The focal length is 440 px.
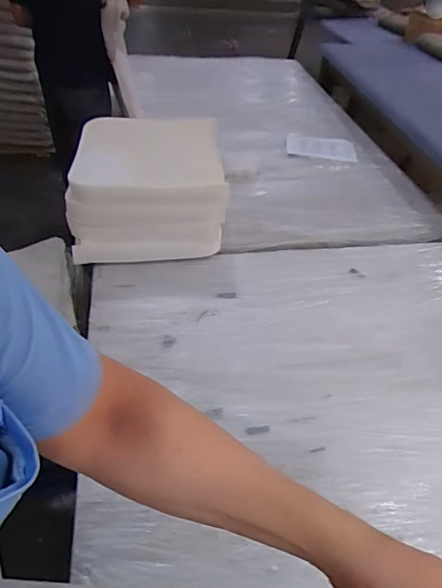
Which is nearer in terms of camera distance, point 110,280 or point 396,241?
point 110,280

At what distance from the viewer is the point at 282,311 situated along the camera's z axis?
115.4 cm

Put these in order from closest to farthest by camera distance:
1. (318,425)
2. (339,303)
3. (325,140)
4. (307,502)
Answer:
(307,502) < (318,425) < (339,303) < (325,140)

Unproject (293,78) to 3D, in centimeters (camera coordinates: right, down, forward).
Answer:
(43.0, -129.1, 265.2)

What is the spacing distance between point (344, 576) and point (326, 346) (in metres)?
0.767

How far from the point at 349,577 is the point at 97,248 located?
1032 millimetres

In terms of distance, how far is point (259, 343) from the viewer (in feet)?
3.513

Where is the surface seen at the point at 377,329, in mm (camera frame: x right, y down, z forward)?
(403, 92, 1142)

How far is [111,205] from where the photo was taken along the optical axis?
1.149m

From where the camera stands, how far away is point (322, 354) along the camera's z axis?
106.4 centimetres

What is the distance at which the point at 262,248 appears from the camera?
1.333 meters

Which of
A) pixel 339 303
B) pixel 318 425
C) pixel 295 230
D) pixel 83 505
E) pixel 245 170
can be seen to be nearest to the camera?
pixel 83 505

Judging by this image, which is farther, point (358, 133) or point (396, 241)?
point (358, 133)

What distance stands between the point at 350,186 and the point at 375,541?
1476mm

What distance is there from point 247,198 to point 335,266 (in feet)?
1.447

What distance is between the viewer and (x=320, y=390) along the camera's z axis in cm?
98.1

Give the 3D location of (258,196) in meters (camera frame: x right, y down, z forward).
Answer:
(0.134, -0.346, 1.577)

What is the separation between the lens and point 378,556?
0.334 metres

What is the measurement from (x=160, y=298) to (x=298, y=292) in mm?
371

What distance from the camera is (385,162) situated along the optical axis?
194.1 cm

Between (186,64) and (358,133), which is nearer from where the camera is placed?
(358,133)

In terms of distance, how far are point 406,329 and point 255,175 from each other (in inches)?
33.13

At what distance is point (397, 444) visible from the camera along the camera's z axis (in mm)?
893
